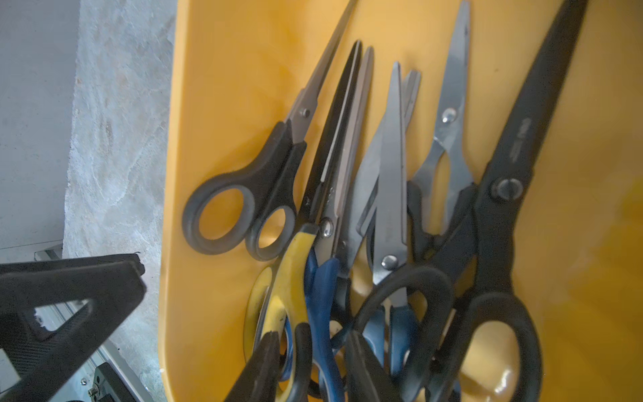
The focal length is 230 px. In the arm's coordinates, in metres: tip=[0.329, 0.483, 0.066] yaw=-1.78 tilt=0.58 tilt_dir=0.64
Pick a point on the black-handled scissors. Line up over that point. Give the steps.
Black-handled scissors: at (264, 180)
Where the gripper would land: (340, 304)
Error right in the image ≈ -0.031 m
Error up in the image ≈ 0.061 m
Image right, in the arm's axes = (cos(yaw), sin(yaw)) = (cos(-1.78), sin(-1.78)) = (-0.208, -0.978)
Image up, in the arm's axes = (-sin(yaw), cos(yaw)) = (0.978, -0.208)
Move = error right * image right + error up * image up = -0.031 * (-0.208, -0.978) + 0.061 * (0.978, -0.208) = (0.066, 0.018) m
Target = tip + move = (0.329, 0.483) + (0.066, 0.018) = (0.395, 0.501) m
Length of the move = sqrt(0.066^2 + 0.018^2) = 0.068 m
Lined up before moving (within 0.02 m)? 0.068 >= 0.02, so no
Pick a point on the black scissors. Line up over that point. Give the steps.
Black scissors: at (479, 235)
Where the gripper would land: (340, 304)
Error right in the image ≈ 0.059 m
Error up in the image ≈ 0.042 m
Image right, in the arm's axes = (cos(yaw), sin(yaw)) = (cos(-1.78), sin(-1.78)) = (-0.208, -0.978)
Image up, in the arm's axes = (-sin(yaw), cos(yaw)) = (0.978, -0.208)
Move = error right * image right + error up * image up = 0.059 * (-0.208, -0.978) + 0.042 * (0.978, -0.208) = (0.029, -0.066) m
Target = tip + move = (0.329, 0.483) + (0.029, -0.066) = (0.358, 0.417) m
Length of the move = sqrt(0.029^2 + (-0.066)^2) = 0.072 m
Lined up before moving (within 0.02 m)? 0.072 >= 0.02, so no
